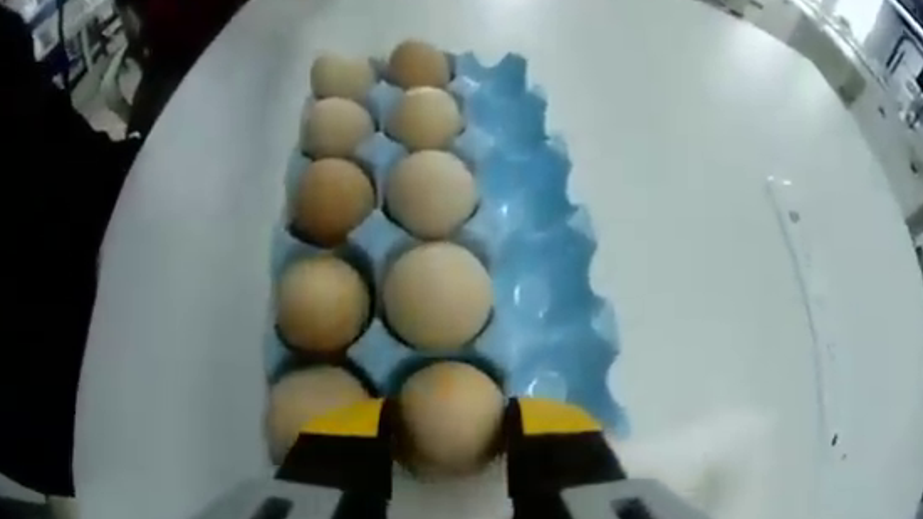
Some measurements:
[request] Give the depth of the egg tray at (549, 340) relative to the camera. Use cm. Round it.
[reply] About 14 cm
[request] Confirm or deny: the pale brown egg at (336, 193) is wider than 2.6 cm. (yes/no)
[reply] Yes
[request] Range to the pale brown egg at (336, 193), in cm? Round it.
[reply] About 14 cm
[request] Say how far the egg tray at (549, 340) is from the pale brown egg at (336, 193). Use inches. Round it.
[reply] About 4 in
